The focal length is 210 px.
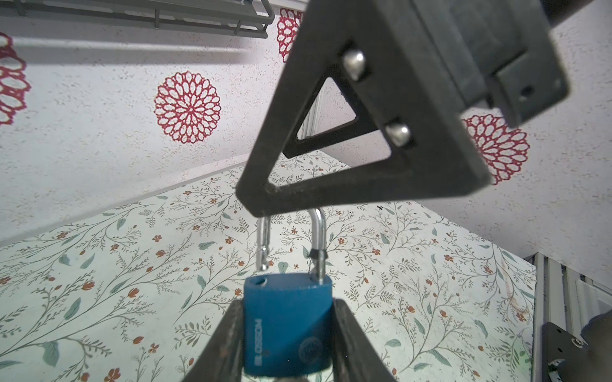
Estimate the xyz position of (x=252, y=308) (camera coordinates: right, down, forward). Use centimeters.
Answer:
(-1.4, 4.5, 8.6)

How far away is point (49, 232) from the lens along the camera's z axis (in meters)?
0.418

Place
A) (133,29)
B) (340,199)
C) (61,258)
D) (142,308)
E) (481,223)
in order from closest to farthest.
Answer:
(340,199), (142,308), (61,258), (133,29), (481,223)

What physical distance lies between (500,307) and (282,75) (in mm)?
567

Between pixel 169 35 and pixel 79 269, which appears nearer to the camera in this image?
pixel 79 269

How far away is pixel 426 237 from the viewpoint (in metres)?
0.515

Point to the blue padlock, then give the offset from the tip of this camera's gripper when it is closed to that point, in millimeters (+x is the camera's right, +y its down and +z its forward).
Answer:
(287, 317), offset (1, -3, -9)

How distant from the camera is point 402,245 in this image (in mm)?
487

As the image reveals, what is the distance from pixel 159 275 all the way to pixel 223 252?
0.364 feet

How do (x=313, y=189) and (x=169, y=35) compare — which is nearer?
(x=313, y=189)

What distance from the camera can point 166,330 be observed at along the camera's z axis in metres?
0.310

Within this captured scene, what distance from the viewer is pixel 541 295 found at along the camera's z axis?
16.70 inches

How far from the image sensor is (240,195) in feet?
0.296

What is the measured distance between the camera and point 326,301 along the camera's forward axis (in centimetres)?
8.8

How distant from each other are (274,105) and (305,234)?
43.4 cm

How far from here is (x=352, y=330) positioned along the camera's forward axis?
0.072 meters

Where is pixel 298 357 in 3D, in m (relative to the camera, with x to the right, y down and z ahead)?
(0.004, 0.064, 0.086)

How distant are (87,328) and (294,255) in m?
0.330
